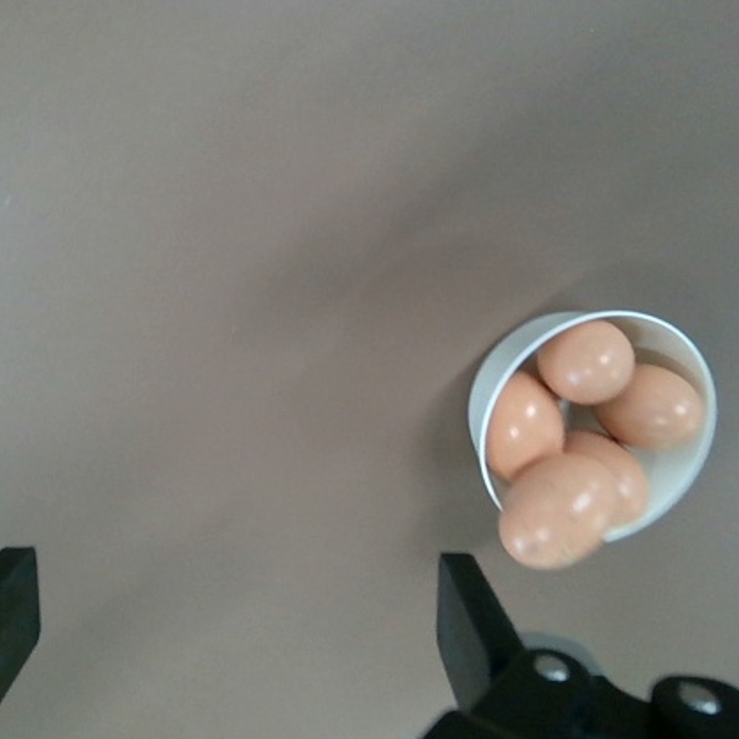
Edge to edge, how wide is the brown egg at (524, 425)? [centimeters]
3.6 cm
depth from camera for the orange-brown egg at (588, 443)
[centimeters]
33.7 cm
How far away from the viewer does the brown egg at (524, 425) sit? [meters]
0.321 m
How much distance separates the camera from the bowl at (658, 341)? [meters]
0.330 m
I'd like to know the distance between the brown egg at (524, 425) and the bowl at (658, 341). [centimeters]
8.0 cm
